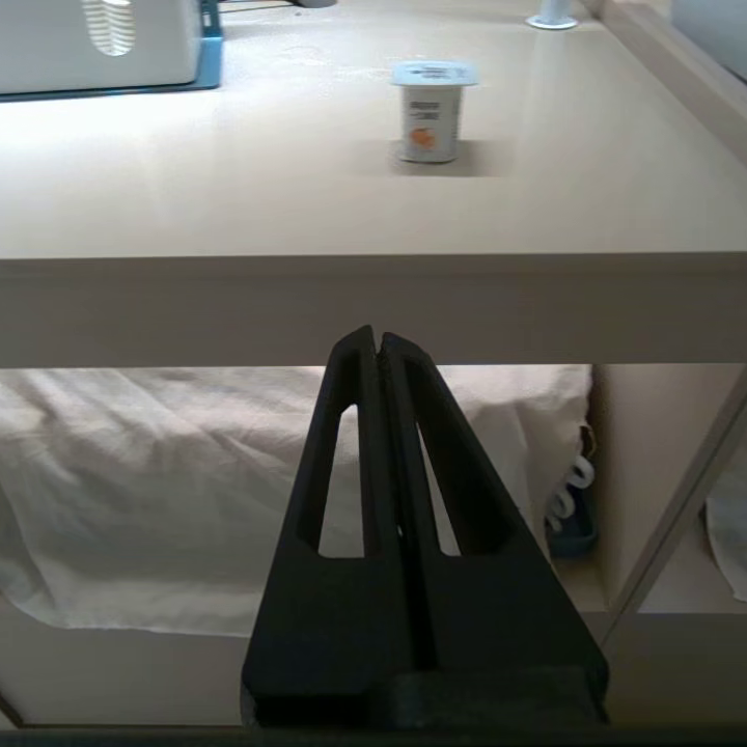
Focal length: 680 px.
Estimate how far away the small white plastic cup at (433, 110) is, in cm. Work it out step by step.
Physical span ≈ 7.3 cm
Edges: (432, 162), (435, 62)
Apparent span = sqrt((435 - 432)^2 + (162 - 62)^2) = 100 px
Distance from the camera = focal length * physical span / apparent span = 680 * 7.3 / 100 = 49.6 cm
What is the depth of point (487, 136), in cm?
56.0
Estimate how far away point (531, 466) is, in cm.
74.4
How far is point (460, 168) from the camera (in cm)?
52.0
